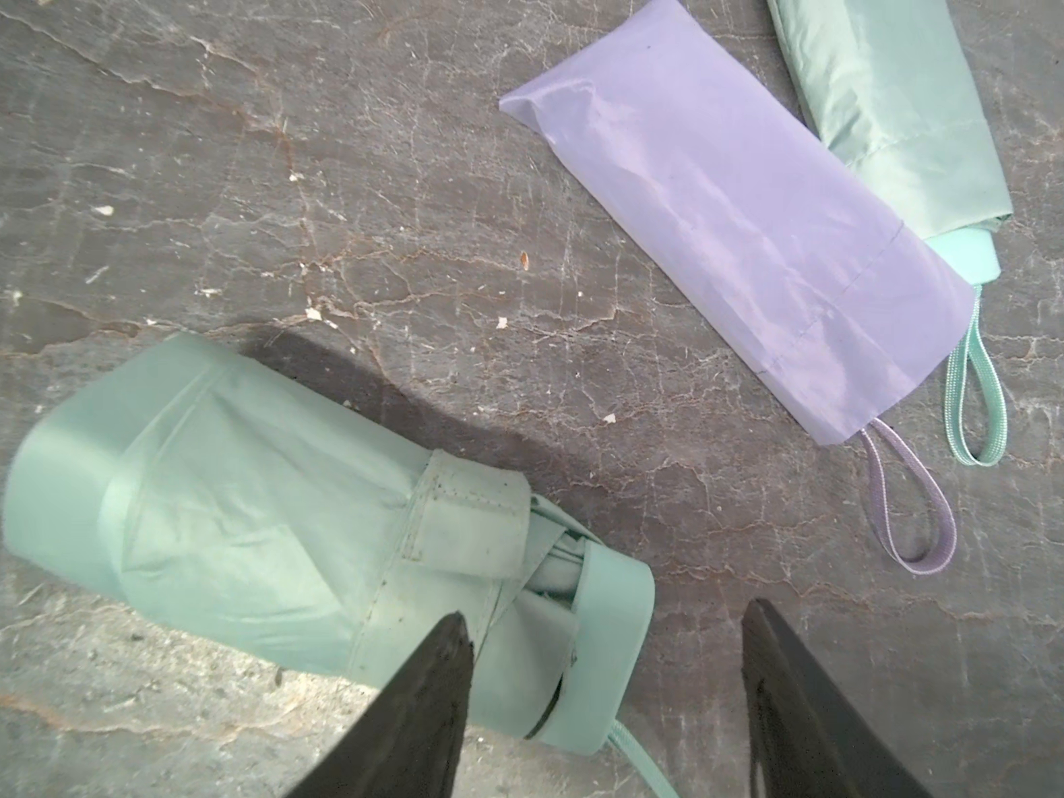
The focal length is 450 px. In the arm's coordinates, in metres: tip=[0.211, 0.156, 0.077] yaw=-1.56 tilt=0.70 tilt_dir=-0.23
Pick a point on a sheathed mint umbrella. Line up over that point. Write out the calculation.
Sheathed mint umbrella: pixel (203, 493)
Going straight down, the gripper lands at: (579, 612)
Error right in the image ≈ -0.091 m
Error up in the image ≈ 0.029 m
Image right, in the arm's axes = (cos(yaw), sin(yaw)) = (cos(-1.56), sin(-1.56)) = (0.011, -1.000)
Image up, in the arm's axes = (-sin(yaw), cos(yaw)) = (1.000, 0.011)
Move = error right * image right + error up * image up = -0.091 * (0.011, -1.000) + 0.029 * (1.000, 0.011) = (0.028, 0.091) m
New position = tip + move = (0.211, 0.156) + (0.028, 0.091) = (0.239, 0.247) m
Distance to move = sqrt(0.028^2 + 0.091^2) = 0.095 m
Lined up before the move (within 0.02 m)? 0.095 >= 0.02, so no
